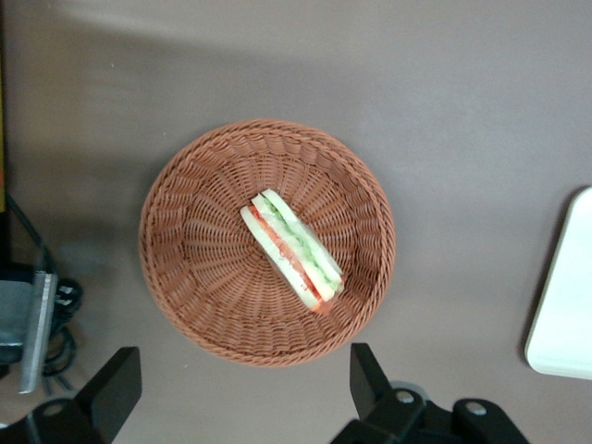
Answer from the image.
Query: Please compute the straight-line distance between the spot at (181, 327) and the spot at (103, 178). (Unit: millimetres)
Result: 210
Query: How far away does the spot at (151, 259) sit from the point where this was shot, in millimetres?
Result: 412
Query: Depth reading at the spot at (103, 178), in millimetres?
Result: 446
